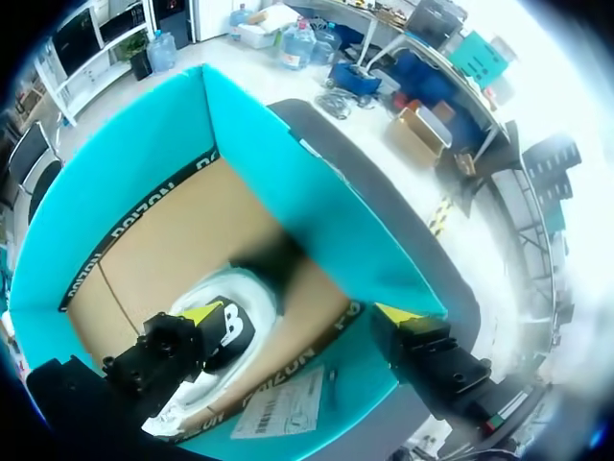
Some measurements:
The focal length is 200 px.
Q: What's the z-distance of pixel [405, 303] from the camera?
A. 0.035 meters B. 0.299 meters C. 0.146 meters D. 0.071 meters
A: C. 0.146 meters
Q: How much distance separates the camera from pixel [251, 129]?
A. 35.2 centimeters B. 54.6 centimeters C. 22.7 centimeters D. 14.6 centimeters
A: D. 14.6 centimeters
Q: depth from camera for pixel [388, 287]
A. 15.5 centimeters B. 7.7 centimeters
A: A. 15.5 centimeters
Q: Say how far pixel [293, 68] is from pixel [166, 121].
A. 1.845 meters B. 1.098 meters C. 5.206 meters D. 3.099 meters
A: A. 1.845 meters
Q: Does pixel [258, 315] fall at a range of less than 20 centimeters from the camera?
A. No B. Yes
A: B. Yes
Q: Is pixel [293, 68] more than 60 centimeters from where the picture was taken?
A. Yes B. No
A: A. Yes
